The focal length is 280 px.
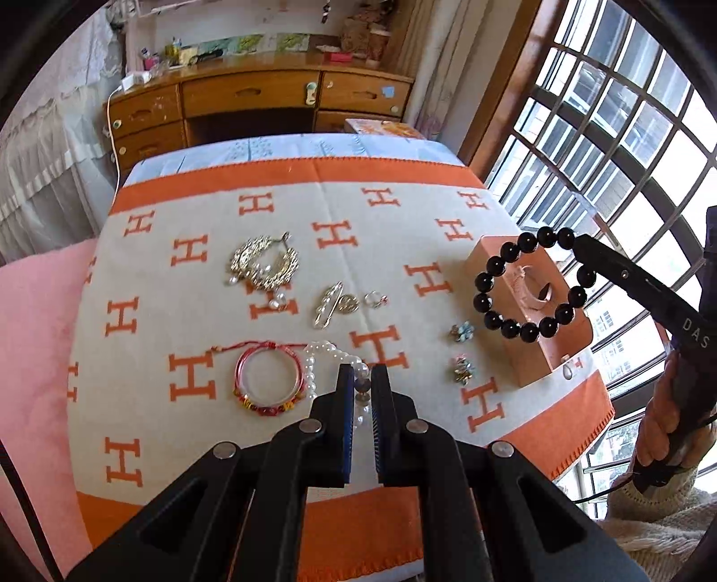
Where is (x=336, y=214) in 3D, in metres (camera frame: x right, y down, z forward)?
(-0.026, -0.114, 0.338)

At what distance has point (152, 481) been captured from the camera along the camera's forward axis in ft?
0.482

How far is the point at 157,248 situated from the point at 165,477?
253mm

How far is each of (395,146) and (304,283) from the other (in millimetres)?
387

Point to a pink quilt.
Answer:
(32, 340)

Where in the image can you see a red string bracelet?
(269, 378)

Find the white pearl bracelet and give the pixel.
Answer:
(334, 354)

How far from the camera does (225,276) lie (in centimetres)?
26.3

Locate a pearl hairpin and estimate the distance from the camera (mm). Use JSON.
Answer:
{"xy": [327, 305], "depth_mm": 267}

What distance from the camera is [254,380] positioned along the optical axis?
21.6 centimetres

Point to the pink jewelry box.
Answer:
(533,314)

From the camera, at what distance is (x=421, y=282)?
304 mm

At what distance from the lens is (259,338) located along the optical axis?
0.777 ft

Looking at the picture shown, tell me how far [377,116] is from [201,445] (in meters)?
1.109

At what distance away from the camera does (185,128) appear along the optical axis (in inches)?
28.13

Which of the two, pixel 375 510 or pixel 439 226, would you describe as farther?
pixel 439 226

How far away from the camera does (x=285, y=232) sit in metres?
0.296

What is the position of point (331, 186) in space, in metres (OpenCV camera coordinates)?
(-0.037, -0.168, 0.369)

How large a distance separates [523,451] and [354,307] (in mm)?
233

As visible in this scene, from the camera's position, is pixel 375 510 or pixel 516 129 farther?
pixel 516 129

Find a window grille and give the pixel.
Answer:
[628, 134]

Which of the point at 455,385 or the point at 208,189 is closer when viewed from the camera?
the point at 455,385

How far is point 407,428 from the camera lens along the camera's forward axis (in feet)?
0.254
